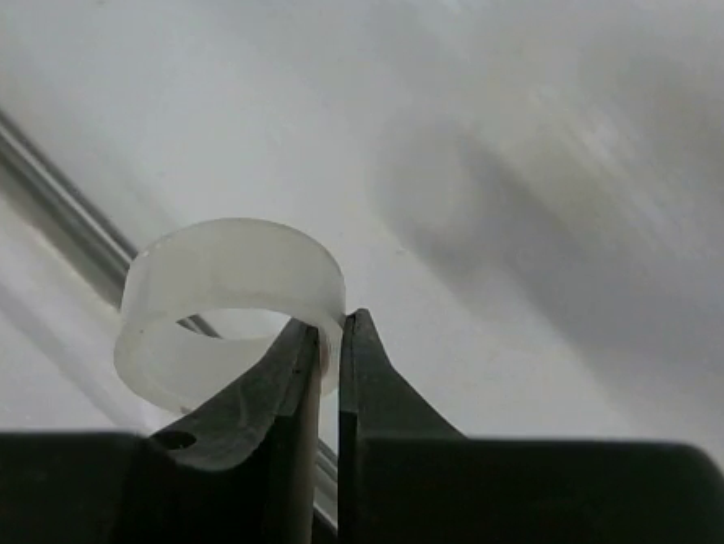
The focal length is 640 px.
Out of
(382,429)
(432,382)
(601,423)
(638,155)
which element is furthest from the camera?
(432,382)

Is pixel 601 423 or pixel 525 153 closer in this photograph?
pixel 525 153

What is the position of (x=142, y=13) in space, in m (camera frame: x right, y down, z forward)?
(-0.080, -0.094, 0.225)

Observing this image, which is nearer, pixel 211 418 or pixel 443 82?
pixel 211 418

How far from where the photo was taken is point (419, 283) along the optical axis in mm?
239

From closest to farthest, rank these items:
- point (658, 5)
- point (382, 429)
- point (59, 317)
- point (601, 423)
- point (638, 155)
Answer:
point (382, 429) → point (658, 5) → point (638, 155) → point (601, 423) → point (59, 317)

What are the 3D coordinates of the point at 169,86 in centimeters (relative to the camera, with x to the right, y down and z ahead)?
(-7.4, -7.1, 24.1)

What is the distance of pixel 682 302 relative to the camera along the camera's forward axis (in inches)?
7.49

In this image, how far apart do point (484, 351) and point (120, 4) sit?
18.7 centimetres

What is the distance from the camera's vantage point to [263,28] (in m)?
0.204

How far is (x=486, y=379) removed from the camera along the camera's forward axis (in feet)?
0.828

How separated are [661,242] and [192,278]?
5.20 inches

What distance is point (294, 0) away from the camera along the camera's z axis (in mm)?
192

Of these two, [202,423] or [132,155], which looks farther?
[132,155]

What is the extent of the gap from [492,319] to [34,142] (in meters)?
0.238

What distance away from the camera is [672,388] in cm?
21.1

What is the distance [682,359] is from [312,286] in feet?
0.441

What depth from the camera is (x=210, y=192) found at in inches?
10.50

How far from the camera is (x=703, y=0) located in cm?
14.1

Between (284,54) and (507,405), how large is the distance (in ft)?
0.516

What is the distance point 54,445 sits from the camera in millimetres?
34

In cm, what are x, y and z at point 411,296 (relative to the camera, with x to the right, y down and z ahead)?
(1.9, 0.9, 24.5)
